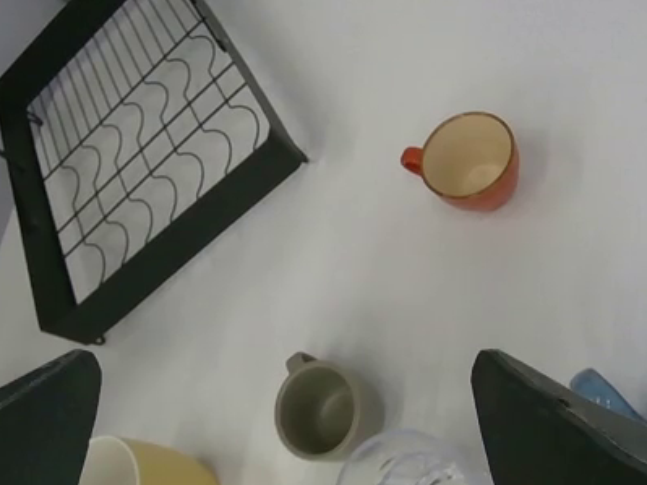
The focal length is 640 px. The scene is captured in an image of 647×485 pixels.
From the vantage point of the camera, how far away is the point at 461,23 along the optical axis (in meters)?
0.544

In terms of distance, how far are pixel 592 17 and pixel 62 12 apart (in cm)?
59.7

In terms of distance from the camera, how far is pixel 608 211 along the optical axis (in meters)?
0.426

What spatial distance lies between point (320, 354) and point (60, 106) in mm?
505

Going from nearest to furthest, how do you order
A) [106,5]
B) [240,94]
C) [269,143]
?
[269,143] → [240,94] → [106,5]

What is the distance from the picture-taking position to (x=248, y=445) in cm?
49.9

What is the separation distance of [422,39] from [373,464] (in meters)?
0.362

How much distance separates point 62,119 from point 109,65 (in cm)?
8.9

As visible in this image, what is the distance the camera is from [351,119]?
56.6 cm

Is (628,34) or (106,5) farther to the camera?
(106,5)

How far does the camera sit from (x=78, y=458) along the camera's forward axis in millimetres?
131

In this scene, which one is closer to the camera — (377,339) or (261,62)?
(377,339)

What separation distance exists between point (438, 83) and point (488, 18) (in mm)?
66

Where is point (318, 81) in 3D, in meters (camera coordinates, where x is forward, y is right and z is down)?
(0.602, -0.005, -0.149)

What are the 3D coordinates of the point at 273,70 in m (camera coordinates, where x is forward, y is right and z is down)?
(0.640, -0.051, -0.171)

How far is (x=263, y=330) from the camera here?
53.2 centimetres

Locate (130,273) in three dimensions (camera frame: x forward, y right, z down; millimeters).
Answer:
(551, -169, 27)

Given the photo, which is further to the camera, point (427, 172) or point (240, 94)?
point (240, 94)

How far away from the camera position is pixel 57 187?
0.722 m

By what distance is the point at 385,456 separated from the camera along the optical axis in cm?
37.6

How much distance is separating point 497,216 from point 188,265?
292 millimetres

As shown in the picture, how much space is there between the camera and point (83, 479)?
0.456 meters

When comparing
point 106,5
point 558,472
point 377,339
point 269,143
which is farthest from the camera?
point 106,5
